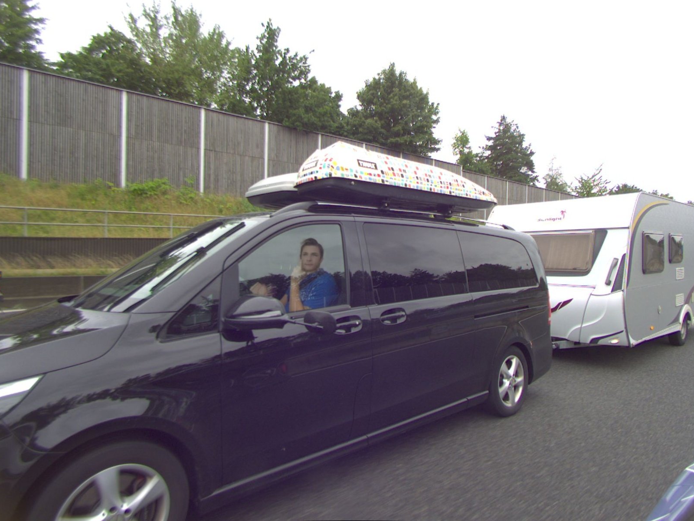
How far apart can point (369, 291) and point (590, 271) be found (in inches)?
170

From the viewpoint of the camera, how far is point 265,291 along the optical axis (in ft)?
9.02

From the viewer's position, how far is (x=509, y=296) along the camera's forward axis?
407cm

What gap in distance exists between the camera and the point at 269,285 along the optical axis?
2767mm

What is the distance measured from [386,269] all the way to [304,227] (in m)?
0.73

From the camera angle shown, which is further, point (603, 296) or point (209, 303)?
point (603, 296)

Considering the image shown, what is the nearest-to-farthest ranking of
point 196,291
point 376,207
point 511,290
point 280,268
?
point 280,268 → point 196,291 → point 376,207 → point 511,290

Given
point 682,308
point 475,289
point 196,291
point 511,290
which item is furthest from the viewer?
point 682,308

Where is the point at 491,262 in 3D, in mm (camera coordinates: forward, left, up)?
(3926, -1322, -15)

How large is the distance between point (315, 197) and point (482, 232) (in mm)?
1635

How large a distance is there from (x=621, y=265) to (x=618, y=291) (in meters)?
0.35

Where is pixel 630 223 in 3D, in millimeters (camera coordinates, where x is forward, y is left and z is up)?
(5909, -3925, 493)

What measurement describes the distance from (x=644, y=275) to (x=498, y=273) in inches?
138

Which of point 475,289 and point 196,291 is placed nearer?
point 196,291

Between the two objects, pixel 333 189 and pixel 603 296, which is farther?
pixel 603 296

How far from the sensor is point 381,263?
3556mm

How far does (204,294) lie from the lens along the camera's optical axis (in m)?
3.10

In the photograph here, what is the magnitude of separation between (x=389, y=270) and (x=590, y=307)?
4.09 m

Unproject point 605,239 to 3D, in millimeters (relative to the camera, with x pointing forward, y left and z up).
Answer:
(6085, -3683, 298)

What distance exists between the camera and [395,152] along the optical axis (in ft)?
11.3

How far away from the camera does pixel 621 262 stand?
5802 mm

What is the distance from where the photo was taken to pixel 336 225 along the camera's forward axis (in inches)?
125

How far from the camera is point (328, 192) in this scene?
3.98m
